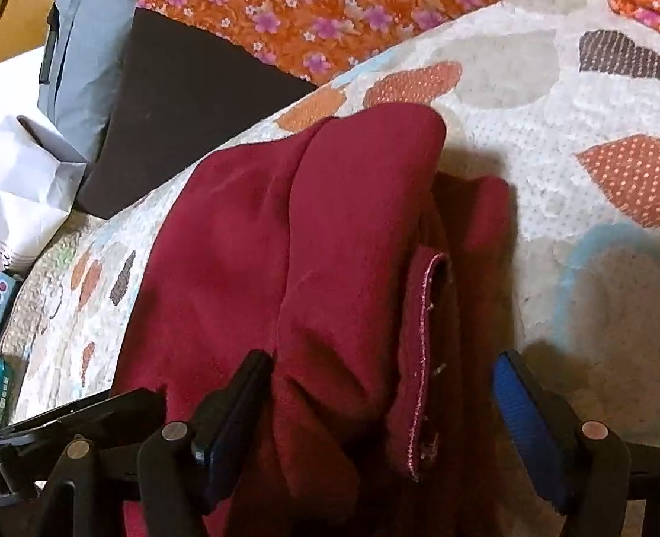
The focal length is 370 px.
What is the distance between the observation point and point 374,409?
0.091 metres

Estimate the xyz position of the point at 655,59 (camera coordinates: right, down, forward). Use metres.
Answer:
(0.210, -0.142, 0.138)

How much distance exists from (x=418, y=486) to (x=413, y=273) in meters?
0.062

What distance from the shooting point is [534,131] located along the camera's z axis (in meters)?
0.172

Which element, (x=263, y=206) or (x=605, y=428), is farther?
(x=263, y=206)

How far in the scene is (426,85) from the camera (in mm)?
248

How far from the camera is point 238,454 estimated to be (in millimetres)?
80

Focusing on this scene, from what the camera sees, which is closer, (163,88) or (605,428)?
(605,428)

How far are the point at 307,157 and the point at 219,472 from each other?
13.6cm

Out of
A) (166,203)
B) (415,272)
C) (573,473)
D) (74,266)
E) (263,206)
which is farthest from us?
(74,266)

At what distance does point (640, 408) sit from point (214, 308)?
17.6 centimetres

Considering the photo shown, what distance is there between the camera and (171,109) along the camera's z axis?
1.555 ft

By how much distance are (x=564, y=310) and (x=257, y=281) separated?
12.7cm

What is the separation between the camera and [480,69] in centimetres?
22.6

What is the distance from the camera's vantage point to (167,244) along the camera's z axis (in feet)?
0.665

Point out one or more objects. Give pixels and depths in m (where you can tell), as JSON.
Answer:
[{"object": "dark cushion", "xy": [185, 107], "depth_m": 0.467}, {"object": "garment", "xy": [279, 267], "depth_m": 0.147}, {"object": "pink-stitched hem", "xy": [423, 361], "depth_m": 0.092}, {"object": "grey bag", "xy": [85, 41]}]

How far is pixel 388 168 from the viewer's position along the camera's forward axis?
124mm

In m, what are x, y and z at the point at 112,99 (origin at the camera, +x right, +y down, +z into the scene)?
(-0.389, -0.285, 0.505)
